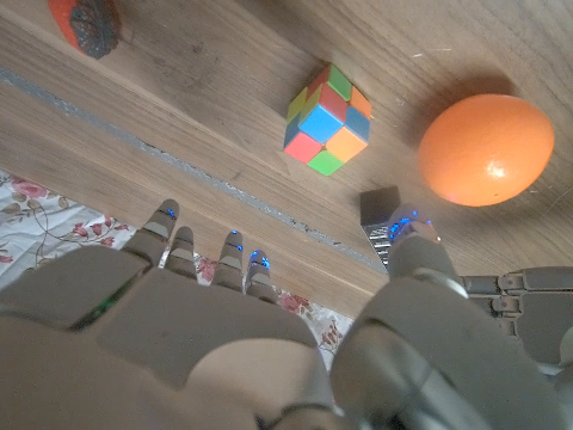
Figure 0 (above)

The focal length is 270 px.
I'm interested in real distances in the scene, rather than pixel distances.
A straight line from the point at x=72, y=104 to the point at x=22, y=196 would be 291 millimeters long.
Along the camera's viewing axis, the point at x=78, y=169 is 376 millimeters out.
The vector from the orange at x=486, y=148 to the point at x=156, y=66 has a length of 261 millimeters.
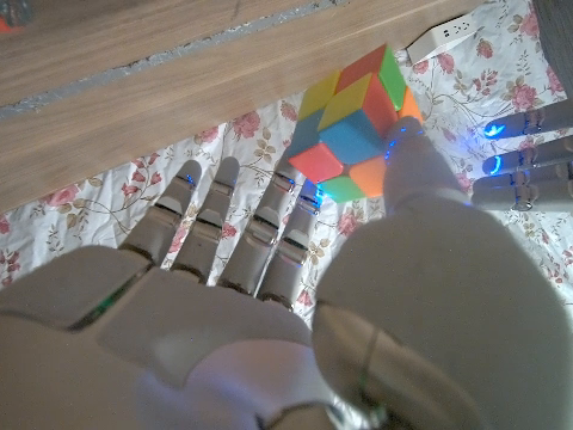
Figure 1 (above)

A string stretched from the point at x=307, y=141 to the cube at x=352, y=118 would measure 25 millimeters.
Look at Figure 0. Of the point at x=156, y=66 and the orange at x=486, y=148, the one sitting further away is the point at x=156, y=66.
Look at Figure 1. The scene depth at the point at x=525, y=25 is 769 millimeters.
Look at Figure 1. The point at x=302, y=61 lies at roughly 455 millimeters from the camera.
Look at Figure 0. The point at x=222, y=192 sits 371 millimeters from the camera.
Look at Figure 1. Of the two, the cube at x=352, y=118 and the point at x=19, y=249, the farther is the point at x=19, y=249.
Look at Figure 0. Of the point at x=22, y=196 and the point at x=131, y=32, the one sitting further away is the point at x=22, y=196.
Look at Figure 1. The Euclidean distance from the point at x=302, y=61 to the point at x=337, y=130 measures 388 millimeters.
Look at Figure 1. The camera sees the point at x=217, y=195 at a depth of 141 millimeters.
